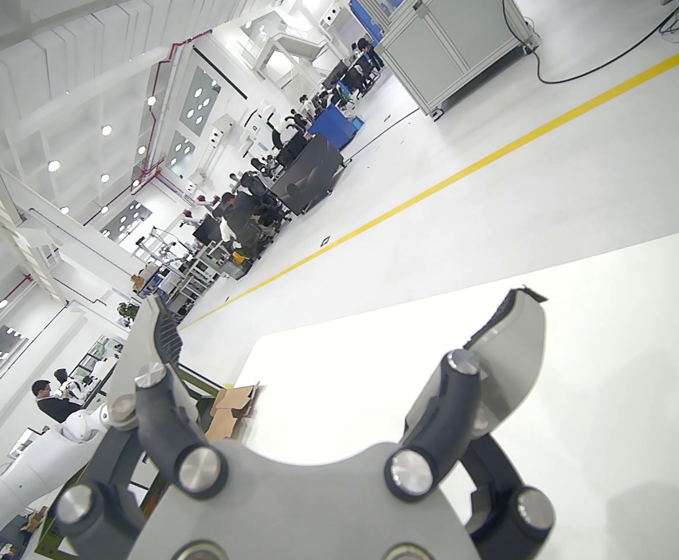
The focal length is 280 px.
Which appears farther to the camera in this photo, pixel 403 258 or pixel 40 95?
pixel 40 95

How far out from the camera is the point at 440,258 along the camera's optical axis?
4.852 ft

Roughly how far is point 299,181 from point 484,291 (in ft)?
10.45

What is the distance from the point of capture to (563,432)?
0.782 feet

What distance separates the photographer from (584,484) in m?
0.21

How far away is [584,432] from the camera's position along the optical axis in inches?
8.99

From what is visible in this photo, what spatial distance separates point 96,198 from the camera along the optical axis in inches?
236.01

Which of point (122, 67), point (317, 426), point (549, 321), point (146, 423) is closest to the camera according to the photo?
point (146, 423)

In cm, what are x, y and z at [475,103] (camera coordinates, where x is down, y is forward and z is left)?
(-141.0, 223.4, -107.6)

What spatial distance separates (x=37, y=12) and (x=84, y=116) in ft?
6.55

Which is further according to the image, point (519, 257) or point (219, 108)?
point (219, 108)

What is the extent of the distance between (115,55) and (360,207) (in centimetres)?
495.8

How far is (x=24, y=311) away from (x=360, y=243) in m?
7.40

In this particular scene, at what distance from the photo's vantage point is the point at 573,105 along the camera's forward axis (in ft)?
4.58

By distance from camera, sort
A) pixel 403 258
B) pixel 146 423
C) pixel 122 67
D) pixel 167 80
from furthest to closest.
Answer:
pixel 167 80, pixel 122 67, pixel 403 258, pixel 146 423

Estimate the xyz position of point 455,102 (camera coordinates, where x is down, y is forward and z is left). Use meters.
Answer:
(-1.604, 2.523, -1.034)

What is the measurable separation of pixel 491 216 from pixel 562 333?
4.140ft

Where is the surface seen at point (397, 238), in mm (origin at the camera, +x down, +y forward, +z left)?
(-272, 1900, -365)

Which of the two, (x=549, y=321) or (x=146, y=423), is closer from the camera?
(x=146, y=423)

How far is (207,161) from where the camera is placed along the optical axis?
6.57 metres

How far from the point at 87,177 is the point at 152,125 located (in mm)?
2104

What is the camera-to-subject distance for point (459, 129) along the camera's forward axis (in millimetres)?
2163

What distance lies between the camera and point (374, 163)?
3.12m
